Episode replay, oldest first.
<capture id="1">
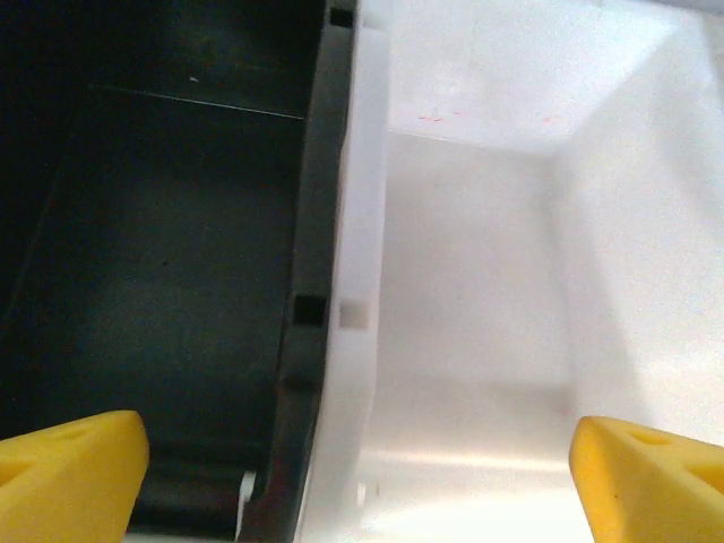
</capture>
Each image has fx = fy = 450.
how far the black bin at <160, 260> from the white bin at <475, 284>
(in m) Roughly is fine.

Around 0.13 meters.

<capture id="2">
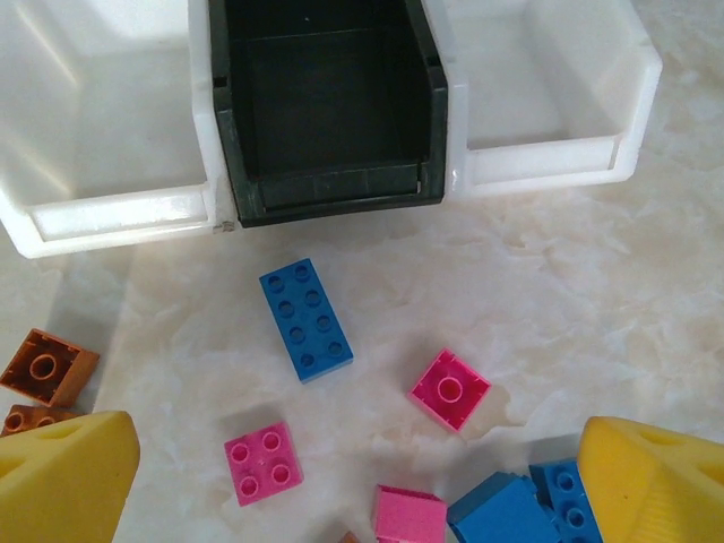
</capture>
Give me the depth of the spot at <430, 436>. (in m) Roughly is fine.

About 0.25 meters from the camera.

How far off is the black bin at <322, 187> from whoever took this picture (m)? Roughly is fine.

It's roughly 0.25 meters from the lens.

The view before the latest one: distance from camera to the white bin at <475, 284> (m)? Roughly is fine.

I'd estimate 0.19 meters.

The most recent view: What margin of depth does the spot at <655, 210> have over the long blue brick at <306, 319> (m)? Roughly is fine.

By about 0.05 meters.

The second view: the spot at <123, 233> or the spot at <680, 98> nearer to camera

The spot at <123, 233>, I think.

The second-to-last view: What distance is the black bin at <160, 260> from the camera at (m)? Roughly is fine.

The camera is 0.17 meters from the black bin at <160, 260>.

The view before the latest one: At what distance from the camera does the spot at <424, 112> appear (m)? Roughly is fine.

Approximately 0.20 meters.

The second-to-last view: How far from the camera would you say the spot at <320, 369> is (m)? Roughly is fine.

The camera is 0.10 meters from the spot at <320, 369>.

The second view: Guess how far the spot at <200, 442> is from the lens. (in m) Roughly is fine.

I'd estimate 0.24 meters.

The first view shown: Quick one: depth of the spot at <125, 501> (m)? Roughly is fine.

0.09 meters or so.

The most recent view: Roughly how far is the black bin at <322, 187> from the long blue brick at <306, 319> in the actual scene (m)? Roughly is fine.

Roughly 0.08 meters in a straight line.

